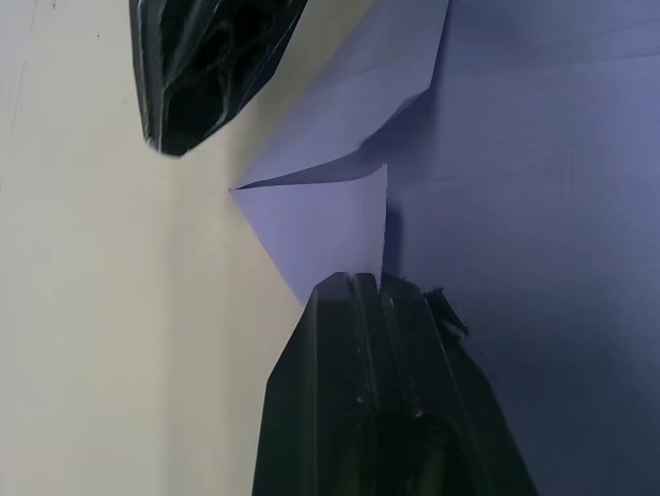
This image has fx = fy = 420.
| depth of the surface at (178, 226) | 5.3 inches |
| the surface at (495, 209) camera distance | 3.6 inches |
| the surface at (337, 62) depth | 4.6 inches |
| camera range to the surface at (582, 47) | 3.7 inches |
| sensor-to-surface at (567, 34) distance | 3.7 inches |
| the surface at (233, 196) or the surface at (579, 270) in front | the surface at (579, 270) |
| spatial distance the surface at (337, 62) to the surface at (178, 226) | 2.7 inches |
